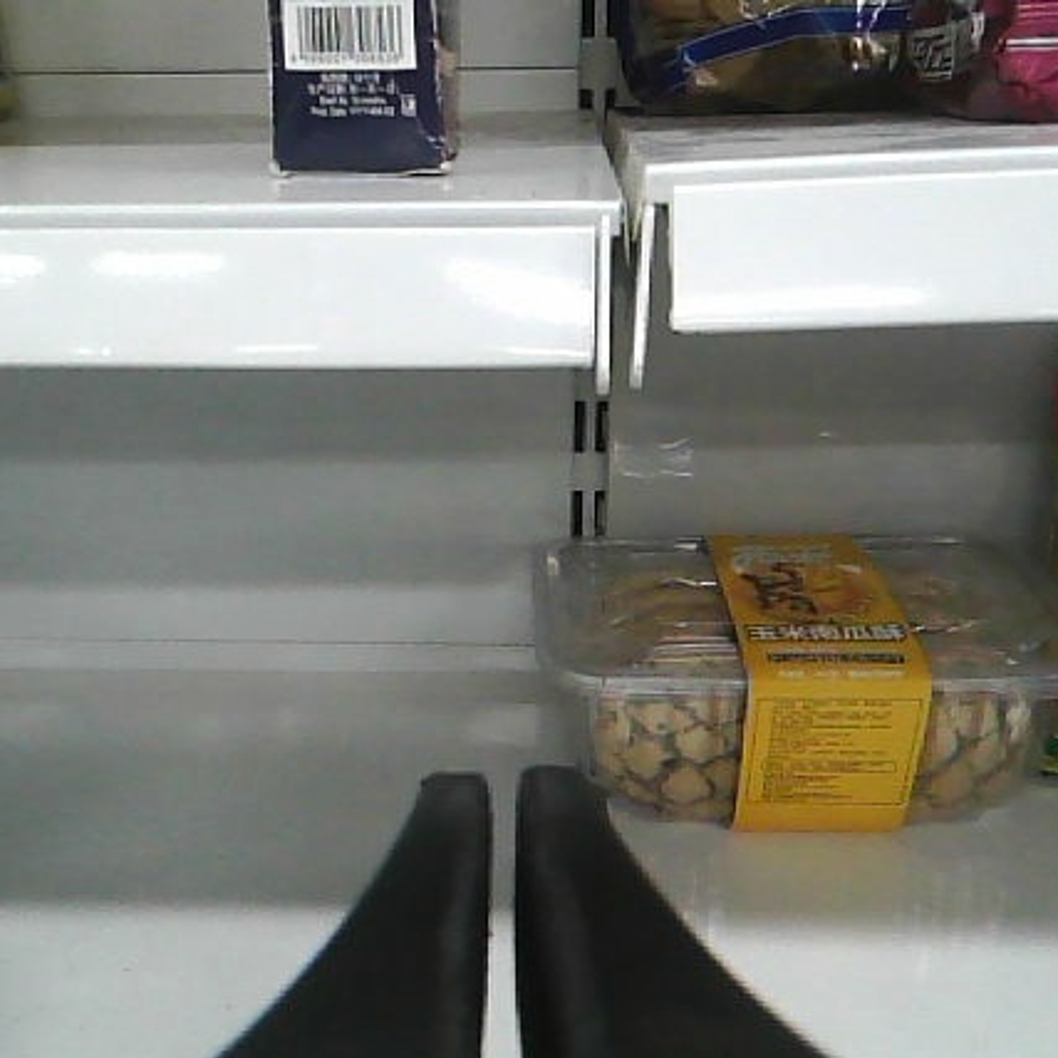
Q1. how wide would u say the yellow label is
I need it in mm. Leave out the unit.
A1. 71

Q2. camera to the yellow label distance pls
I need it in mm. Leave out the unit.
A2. 493

